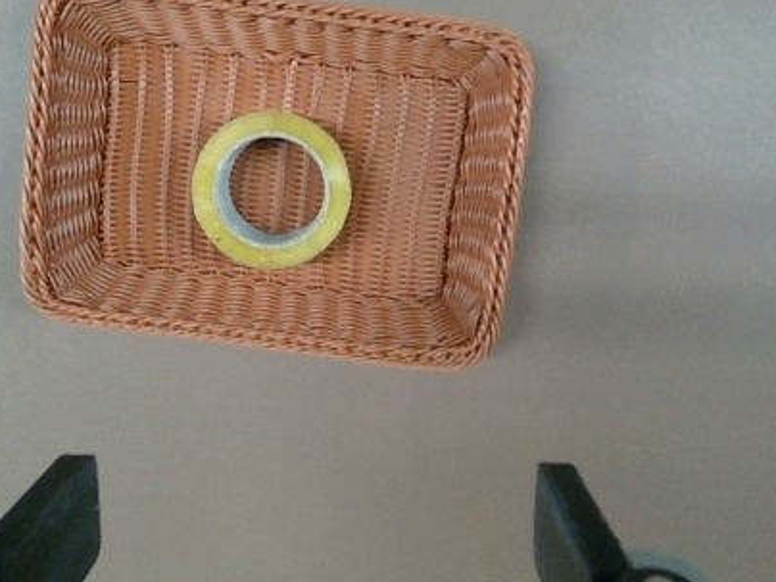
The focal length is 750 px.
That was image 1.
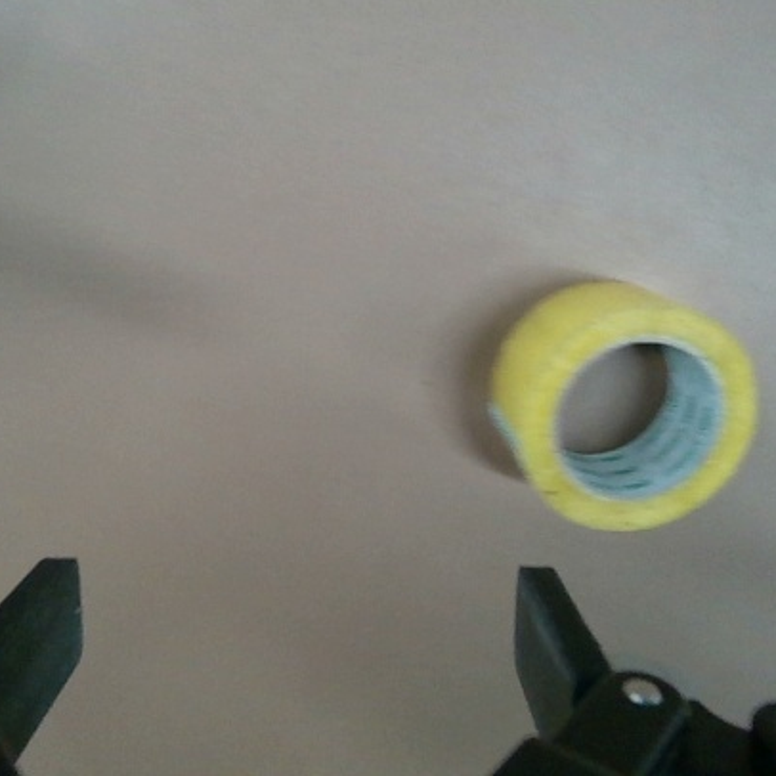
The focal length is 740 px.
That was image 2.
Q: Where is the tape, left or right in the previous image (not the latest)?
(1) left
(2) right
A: (1) left
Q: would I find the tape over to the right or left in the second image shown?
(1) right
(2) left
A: (1) right
